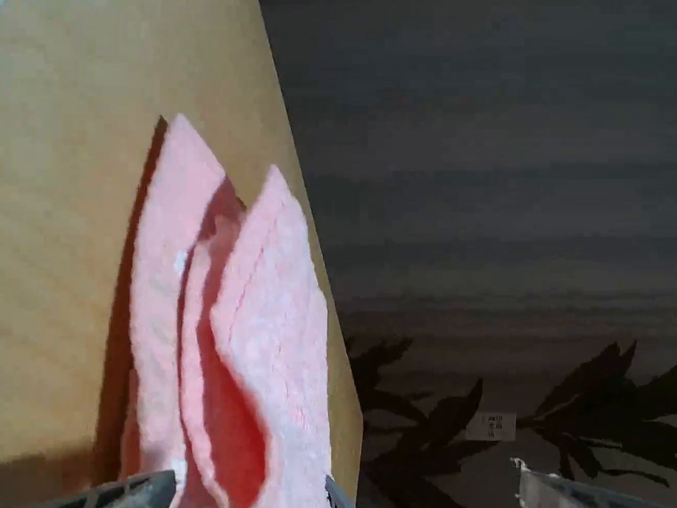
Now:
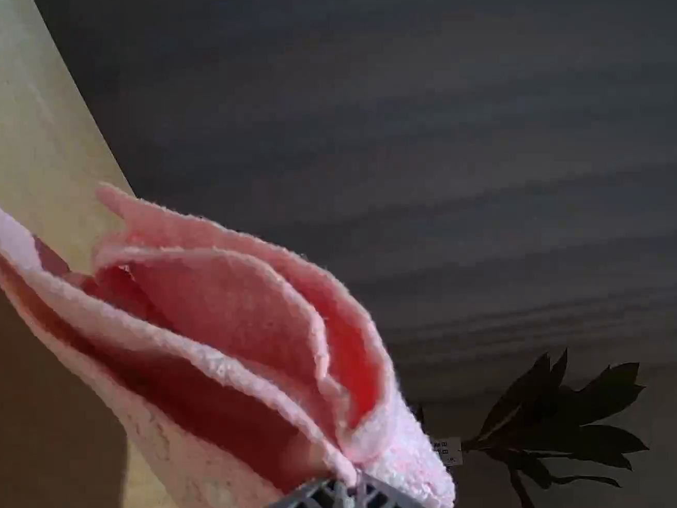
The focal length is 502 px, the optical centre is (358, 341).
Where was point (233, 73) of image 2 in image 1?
[352, 7]
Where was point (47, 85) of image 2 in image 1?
out of view
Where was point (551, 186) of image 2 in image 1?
[655, 169]
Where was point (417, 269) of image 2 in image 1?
[501, 237]
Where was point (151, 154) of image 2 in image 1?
hidden
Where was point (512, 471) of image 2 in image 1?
[562, 455]
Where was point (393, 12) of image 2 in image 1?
out of view
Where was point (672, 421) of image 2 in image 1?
out of view
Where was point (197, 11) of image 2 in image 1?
out of view
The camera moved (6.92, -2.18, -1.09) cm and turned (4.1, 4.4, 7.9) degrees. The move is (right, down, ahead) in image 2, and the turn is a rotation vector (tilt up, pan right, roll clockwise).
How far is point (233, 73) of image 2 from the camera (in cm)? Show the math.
Same point in image 1: (352, 7)
Lens distortion: too large to triangulate
Estimated depth ≈ 80.4 cm
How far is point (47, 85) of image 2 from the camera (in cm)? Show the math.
Same point in image 1: out of view, so can't triangulate
Estimated depth ≈ 26.9 cm
